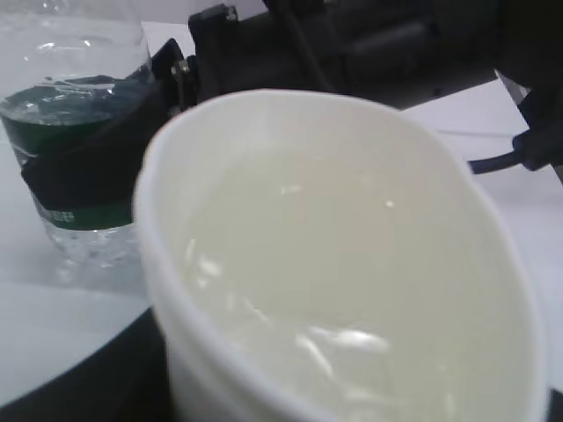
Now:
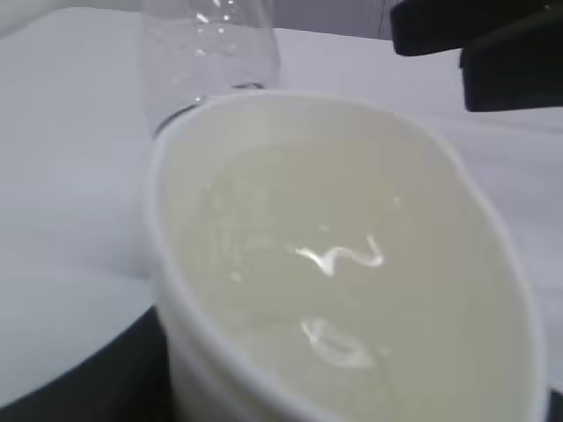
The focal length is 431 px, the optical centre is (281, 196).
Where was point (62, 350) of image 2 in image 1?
out of view
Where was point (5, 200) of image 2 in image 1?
out of view
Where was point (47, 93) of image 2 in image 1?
out of view
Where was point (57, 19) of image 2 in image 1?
out of view
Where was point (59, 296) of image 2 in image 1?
out of view
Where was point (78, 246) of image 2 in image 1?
out of view
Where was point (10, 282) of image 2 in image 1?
out of view
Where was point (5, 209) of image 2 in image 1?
out of view
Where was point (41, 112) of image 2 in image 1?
out of view
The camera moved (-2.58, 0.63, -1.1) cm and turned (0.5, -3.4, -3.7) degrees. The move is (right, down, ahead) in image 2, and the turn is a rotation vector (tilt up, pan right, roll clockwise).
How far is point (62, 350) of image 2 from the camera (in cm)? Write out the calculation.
In image 1: out of view, so can't triangulate
Depth by eye ≈ 20.4 cm
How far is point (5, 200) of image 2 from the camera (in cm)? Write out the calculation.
In image 1: out of view, so can't triangulate
Depth by eye ≈ 28.1 cm
